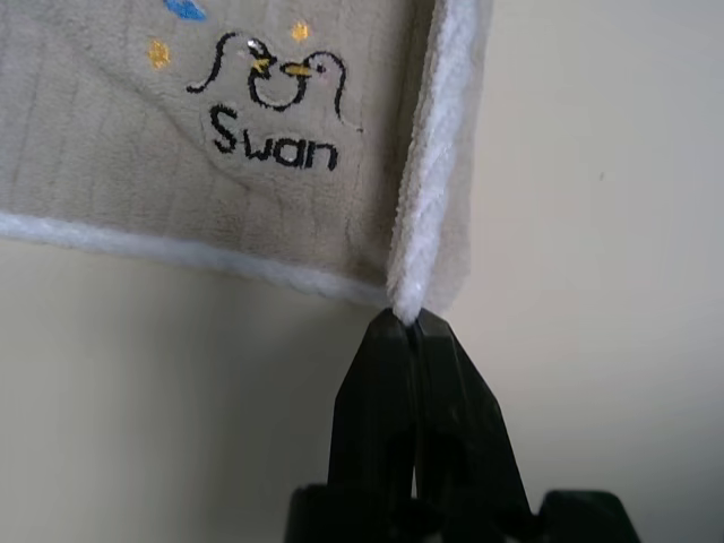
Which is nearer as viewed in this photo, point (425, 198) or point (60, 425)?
point (425, 198)

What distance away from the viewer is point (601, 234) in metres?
0.17

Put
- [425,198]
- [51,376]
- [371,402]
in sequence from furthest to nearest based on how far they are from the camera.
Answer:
[51,376], [425,198], [371,402]

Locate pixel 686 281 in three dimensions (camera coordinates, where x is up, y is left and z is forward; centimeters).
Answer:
(-0.1, -12.6, 17.1)

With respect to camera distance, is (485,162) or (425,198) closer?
(425,198)

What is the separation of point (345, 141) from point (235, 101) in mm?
34

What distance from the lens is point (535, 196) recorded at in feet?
0.54

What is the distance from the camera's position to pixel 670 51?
16.6 cm

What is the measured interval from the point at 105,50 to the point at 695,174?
0.681 ft

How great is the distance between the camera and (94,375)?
0.16 metres

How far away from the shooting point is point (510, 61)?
0.16 meters

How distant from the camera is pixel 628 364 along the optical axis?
171 millimetres

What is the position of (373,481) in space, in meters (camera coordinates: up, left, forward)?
(-0.030, -0.002, 0.066)

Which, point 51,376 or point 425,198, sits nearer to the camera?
point 425,198

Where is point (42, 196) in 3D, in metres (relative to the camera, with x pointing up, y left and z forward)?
(0.024, 0.094, 0.130)

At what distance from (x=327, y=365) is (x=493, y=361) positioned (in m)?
0.06

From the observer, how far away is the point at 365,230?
0.14 metres

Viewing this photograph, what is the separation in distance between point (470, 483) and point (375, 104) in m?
0.11

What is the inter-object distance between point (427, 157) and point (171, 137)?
2.97 inches

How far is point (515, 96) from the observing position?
0.533 feet

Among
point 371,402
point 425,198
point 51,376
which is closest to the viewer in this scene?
point 371,402

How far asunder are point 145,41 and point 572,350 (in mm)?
178

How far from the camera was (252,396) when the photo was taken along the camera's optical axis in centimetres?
16.1
